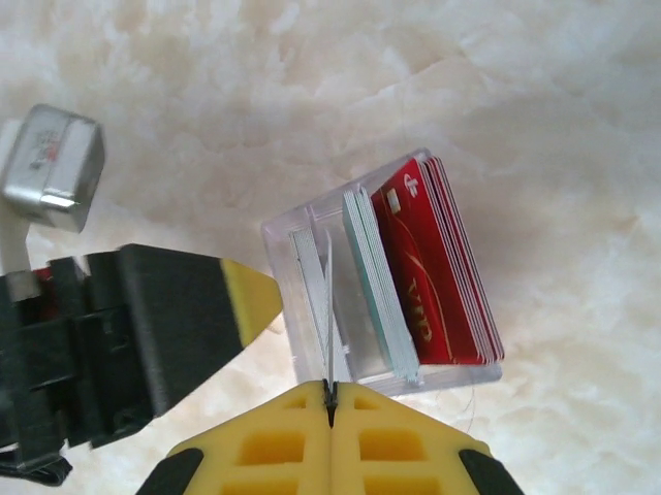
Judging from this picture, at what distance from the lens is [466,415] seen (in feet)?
0.732

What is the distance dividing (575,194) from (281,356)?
197 mm

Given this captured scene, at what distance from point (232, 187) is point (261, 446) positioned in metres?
0.242

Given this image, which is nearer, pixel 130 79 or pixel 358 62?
pixel 358 62

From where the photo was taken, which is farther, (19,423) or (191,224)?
(191,224)

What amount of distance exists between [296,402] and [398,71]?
227 millimetres

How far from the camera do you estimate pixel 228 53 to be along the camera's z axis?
30.0 centimetres

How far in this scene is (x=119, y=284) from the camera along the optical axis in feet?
0.465

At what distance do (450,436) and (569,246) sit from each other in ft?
0.594

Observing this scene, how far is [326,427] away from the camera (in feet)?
0.229

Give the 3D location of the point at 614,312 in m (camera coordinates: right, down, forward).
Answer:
(0.141, 0.031, 0.201)

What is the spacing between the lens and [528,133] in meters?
0.221

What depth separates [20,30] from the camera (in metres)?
0.397

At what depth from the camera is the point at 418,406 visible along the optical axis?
233 mm

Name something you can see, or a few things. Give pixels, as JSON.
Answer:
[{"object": "clear tray", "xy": [300, 220]}, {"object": "thin card", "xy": [329, 310]}]

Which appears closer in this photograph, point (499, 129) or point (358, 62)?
point (499, 129)

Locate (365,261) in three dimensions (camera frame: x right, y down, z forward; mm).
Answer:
(15, 4, 179)

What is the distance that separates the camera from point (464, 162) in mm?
232
